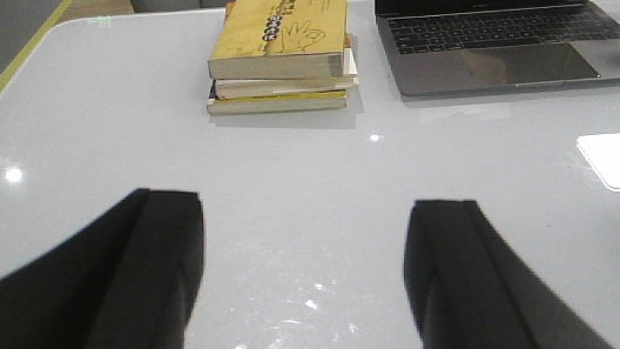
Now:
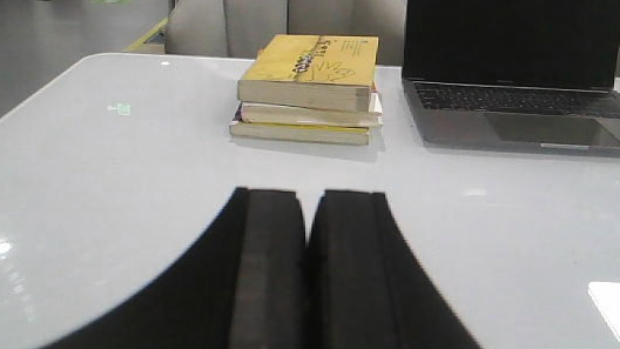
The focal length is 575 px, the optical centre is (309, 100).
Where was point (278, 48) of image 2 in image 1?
[246, 7]
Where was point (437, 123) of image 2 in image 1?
[414, 73]
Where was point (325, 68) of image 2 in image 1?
[295, 31]
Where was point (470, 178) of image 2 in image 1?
[447, 135]
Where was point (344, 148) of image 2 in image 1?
[323, 114]
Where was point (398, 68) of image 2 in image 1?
[371, 0]
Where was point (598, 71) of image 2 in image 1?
out of view
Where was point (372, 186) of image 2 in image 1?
[353, 159]
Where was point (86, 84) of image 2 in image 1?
[56, 65]
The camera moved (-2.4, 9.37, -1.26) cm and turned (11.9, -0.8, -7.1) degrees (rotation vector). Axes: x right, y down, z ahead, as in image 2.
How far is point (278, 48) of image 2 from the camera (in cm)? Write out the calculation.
Match in image 1: (246, 7)
Lens distortion: small
Without the rotation = (246, 7) rotated by (-11.9, 0.8, 7.1) degrees = (259, 121)
Disparity in y = 121 - 48 = 73 px
Pixels from centre = 121 - 100 = 21 px
Depth = (focal length * move down - pixels from centre * move ahead) / disparity = (575 * 9.37 - 21 * (-1.26)) / 73 = (5387.75 - (-26.46)) / 73 = 5414.21 / 73 = 74.2 cm
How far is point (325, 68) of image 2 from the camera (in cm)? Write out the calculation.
Match in image 1: (295, 31)
Lens distortion: small
Without the rotation = (295, 31) rotated by (-11.9, 0.8, 7.1) degrees = (304, 150)
Disparity in y = 150 - 68 = 82 px
Pixels from centre = 150 - 100 = 50 px
Depth = (focal length * move down - pixels from centre * move ahead) / disparity = (575 * 9.37 - 50 * (-1.26)) / 82 = (5387.75 - (-63)) / 82 = 5450.75 / 82 = 66.5 cm
